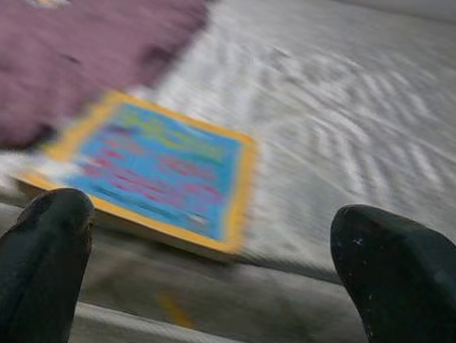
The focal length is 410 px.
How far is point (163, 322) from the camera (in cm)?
29.8
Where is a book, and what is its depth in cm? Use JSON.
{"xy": [156, 169], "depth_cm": 33.4}
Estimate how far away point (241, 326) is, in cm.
28.8
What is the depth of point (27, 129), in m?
0.347
